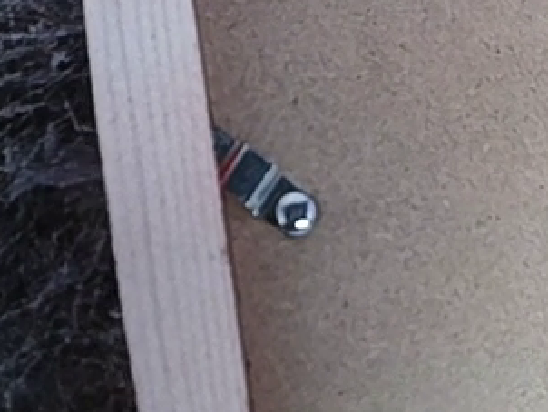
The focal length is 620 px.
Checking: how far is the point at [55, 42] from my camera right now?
10.0 cm.
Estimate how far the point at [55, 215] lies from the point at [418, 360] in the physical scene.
6.7 cm.
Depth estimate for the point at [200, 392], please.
8.3 cm.
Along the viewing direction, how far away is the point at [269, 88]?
10.2 cm.
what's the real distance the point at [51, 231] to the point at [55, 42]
3.3 cm.
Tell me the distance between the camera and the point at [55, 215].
10.0 cm.
